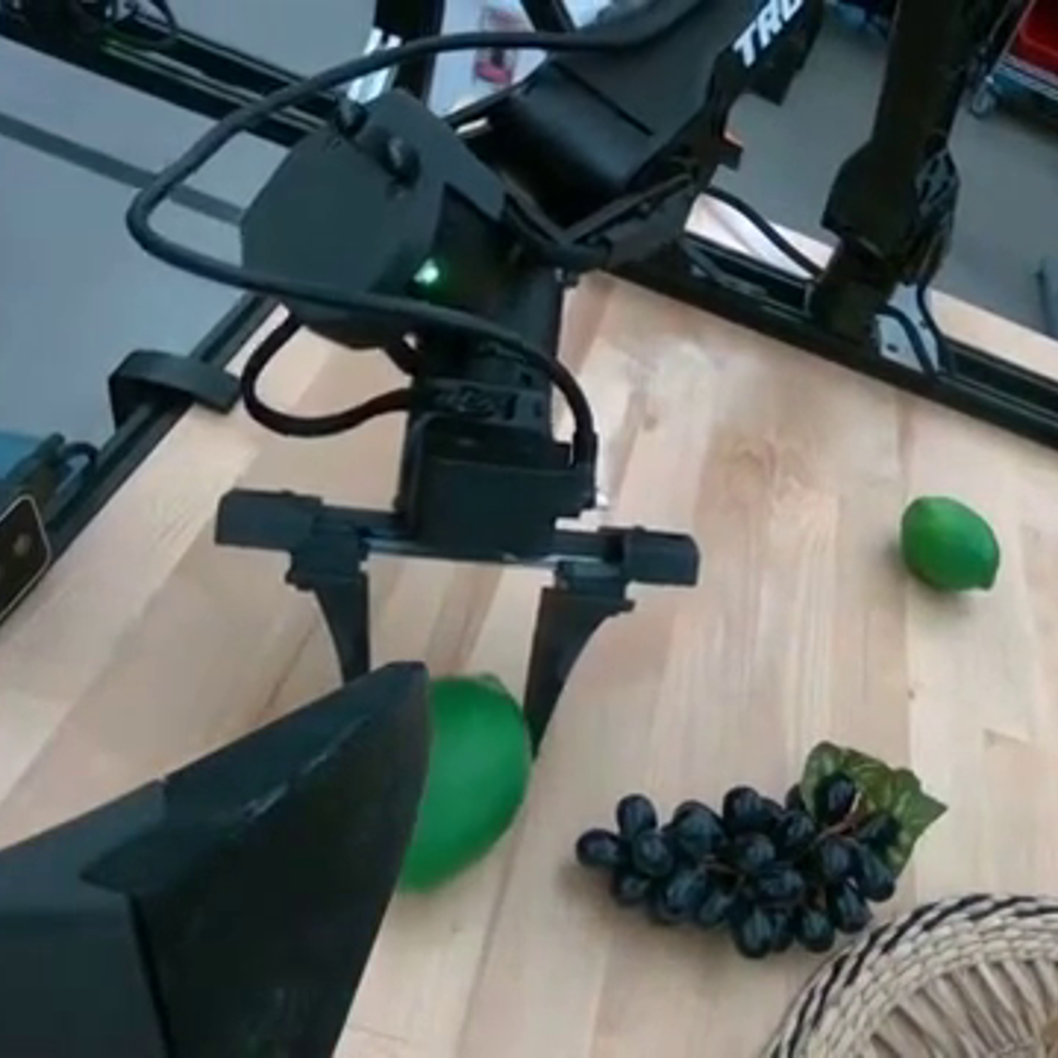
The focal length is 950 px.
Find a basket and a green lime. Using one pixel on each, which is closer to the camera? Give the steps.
Basket: at (994, 974), depth ≈ 42.4 cm
Green lime: at (477, 724), depth ≈ 35.7 cm
Compare the depths: 35.7 < 42.4
Answer: green lime
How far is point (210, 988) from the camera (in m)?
0.066
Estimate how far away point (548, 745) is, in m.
0.430
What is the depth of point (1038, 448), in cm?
74.3
